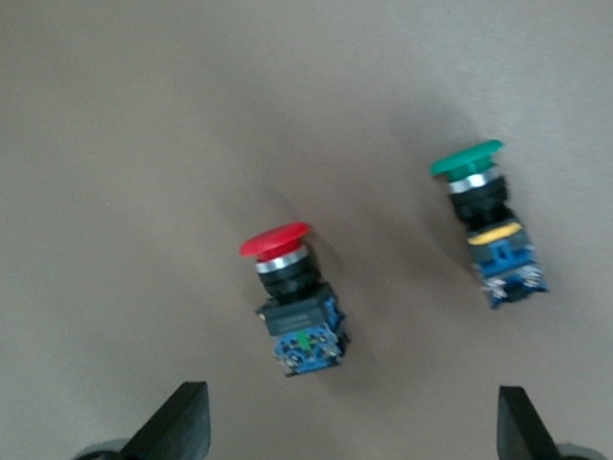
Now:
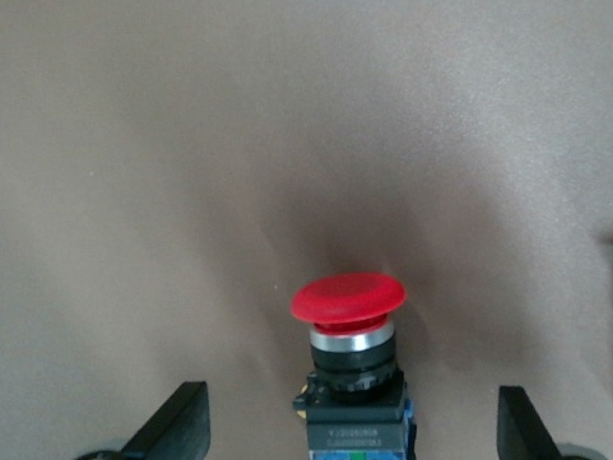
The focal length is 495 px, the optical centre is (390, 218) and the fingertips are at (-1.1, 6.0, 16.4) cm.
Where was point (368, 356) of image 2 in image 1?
[289, 270]
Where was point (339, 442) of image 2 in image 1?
[286, 328]
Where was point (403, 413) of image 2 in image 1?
[324, 302]
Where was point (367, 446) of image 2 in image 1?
[303, 326]
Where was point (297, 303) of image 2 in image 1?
[242, 249]
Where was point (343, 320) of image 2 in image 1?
[267, 250]
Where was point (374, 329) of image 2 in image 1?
[289, 253]
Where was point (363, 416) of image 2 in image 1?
[296, 307]
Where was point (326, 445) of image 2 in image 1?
[280, 331]
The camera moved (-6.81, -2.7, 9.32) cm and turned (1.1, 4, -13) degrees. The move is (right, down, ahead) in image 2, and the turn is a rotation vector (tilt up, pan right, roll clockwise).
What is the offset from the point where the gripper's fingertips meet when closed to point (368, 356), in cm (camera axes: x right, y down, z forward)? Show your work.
Match in image 1: (289, 270)
Lens distortion: small
Corrected for the turn = (289, 270) rotated by (-1.1, -4, 13) degrees = (242, 252)
Parallax in x = 242 − 368 = -126 px
Pixels from centre = 242 − 390 = -148 px
Depth = (focal length × move right − pixels from centre × move ahead) / parallax = (495 × (-6.81) − (-148) × 9.32) / (-126) = (-3370.95 − (-1379.36)) / (-126) = -1991.59 / (-126) = 15.8 cm
Right of the camera = (x − centre x) × depth / focal length = (368 − 390) × 15.8 / 495 = -0.7 cm
Down from the camera = (y − centre y) × depth / focal length = (356 − 218) × 15.8 / 495 = 4.4 cm
From the fingertips = (right, down, depth) − fingertips = (-0.7, 4.4, 15.8) − (-1.1, 6.0, 16.4) = (0.4, -1.6, -0.6) cm
Would closing now pinch that exact spot? maybe
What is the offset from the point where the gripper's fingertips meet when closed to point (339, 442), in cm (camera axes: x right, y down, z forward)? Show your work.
Match in image 1: (286, 328)
Lens distortion: small
Corrected for the turn = (286, 328) rotated by (-1.1, -4, 13) degrees = (225, 309)
Parallax in y = 309 − 442 = -133 px
Pixels from centre = 309 − 218 = 91 px
Depth = (focal length × move down − pixels from centre × move ahead) / parallax = (495 × (-2.7) − 91 × 9.32) / (-133) = (-1336.5 − 848.12) / (-133) = -2184.62 / (-133) = 16.4 cm
Right of the camera = (x − centre x) × depth / focal length = (339 − 390) × 16.4 / 495 = -1.7 cm
Down from the camera = (y − centre y) × depth / focal length = (442 − 218) × 16.4 / 495 = 7.4 cm
From the fingertips = (right, down, depth) − fingertips = (-1.7, 7.4, 16.4) − (-1.1, 6.0, 16.4) = (-0.6, 1.4, 0.0) cm
Would closing now pinch that exact spot? maybe
